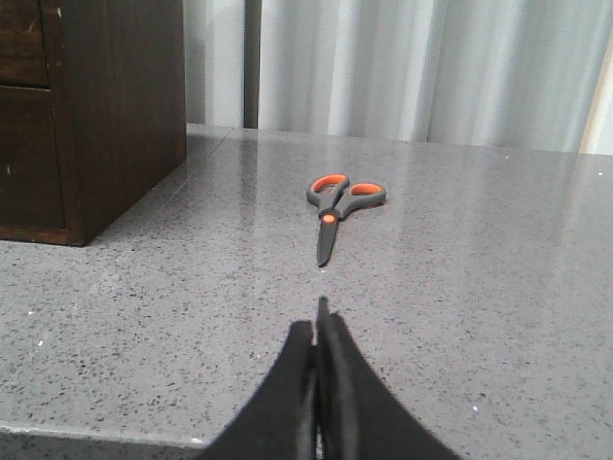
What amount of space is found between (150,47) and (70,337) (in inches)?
11.17

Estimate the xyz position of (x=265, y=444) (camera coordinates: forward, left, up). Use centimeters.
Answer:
(6.9, 0.5, -2.9)

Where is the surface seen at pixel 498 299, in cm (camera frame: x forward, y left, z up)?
(34.8, -13.1, -4.8)

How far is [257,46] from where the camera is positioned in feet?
2.457

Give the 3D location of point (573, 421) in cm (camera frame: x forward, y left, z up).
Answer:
(24.5, -12.7, -9.1)

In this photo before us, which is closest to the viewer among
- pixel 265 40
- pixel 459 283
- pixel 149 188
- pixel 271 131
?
pixel 459 283

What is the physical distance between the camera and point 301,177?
1.894 ft

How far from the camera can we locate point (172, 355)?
0.888ft

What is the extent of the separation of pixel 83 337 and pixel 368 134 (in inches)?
23.25

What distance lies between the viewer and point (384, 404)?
0.257ft

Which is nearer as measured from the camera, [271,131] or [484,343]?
[484,343]

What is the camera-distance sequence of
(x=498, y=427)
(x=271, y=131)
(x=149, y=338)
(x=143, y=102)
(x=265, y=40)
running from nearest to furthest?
1. (x=498, y=427)
2. (x=149, y=338)
3. (x=143, y=102)
4. (x=265, y=40)
5. (x=271, y=131)

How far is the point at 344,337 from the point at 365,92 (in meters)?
0.705

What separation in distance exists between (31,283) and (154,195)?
0.174m

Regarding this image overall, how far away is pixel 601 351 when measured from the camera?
30.1 centimetres

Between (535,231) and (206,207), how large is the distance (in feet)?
1.004

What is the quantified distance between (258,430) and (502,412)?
211mm

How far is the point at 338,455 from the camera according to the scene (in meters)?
0.068

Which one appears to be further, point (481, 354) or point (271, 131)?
point (271, 131)

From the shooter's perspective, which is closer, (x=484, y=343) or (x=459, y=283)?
(x=484, y=343)

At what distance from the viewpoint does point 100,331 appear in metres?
0.285

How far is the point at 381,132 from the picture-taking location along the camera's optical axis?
78.6 centimetres

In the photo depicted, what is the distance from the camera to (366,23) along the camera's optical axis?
72.0 centimetres
